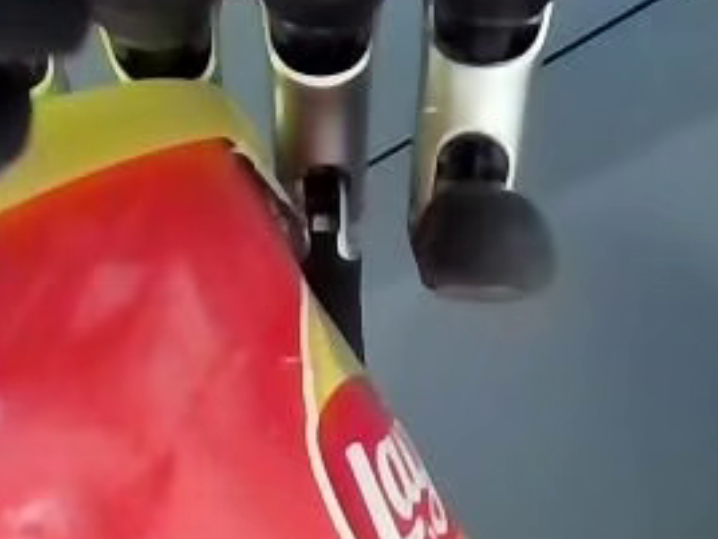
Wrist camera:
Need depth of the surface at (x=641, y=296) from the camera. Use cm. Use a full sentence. The camera's distance to the surface at (x=641, y=296) comes out to 28.5 cm.
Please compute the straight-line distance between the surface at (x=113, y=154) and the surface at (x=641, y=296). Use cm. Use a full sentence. Going straight from the surface at (x=113, y=154) to the surface at (x=641, y=296) covers 23.1 cm.
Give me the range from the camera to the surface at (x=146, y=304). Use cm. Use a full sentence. From where the picture was taken, the surface at (x=146, y=304) is about 8.4 cm away.
